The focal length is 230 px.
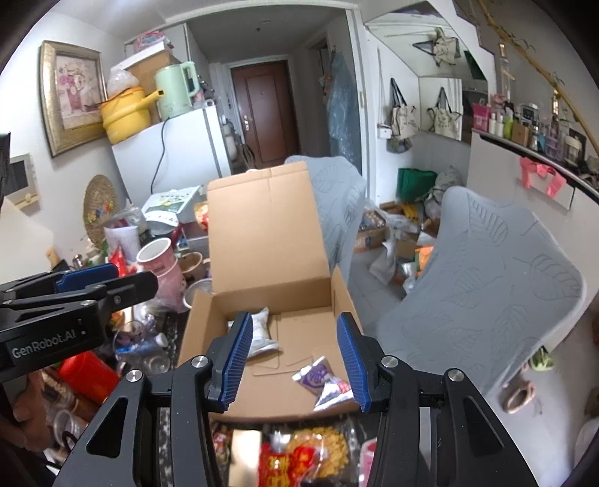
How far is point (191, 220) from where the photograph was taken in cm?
55.5

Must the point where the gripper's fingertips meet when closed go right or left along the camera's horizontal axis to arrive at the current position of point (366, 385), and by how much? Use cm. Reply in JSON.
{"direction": "right", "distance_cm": 2.5}

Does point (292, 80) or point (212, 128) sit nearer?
point (212, 128)

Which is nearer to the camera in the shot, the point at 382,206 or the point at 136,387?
the point at 136,387

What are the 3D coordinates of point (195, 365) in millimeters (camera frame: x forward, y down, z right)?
(76, 42, -38)

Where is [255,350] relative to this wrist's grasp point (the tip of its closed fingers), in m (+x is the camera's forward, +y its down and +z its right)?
(0.251, 0.130, -0.071)

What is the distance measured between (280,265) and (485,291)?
468 millimetres

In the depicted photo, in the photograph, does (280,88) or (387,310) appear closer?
(387,310)

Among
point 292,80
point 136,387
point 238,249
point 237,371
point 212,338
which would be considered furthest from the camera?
point 292,80

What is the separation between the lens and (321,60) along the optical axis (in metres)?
2.052

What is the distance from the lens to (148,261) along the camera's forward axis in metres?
0.403

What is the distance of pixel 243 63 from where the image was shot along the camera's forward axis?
2515 millimetres

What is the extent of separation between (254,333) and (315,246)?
197mm

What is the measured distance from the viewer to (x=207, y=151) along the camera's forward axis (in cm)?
85.0

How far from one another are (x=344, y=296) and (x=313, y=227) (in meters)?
0.154

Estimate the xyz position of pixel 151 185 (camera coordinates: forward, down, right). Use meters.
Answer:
(0.845, -0.310, -0.637)

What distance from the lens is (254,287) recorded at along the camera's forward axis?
427 millimetres

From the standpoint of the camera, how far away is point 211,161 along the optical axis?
0.880 metres

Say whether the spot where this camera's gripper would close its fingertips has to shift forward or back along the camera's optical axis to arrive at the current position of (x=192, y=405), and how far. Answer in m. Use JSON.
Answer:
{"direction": "back", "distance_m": 0.072}

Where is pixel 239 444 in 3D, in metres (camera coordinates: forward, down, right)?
(0.241, 0.268, -0.080)

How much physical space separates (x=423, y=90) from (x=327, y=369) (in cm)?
227.8

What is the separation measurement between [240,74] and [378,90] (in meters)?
2.480

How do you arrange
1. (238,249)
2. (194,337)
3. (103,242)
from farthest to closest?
1. (103,242)
2. (238,249)
3. (194,337)

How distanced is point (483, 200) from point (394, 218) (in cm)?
149.1

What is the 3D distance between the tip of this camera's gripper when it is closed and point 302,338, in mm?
316

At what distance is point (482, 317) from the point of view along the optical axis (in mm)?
388

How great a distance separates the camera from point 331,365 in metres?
0.367
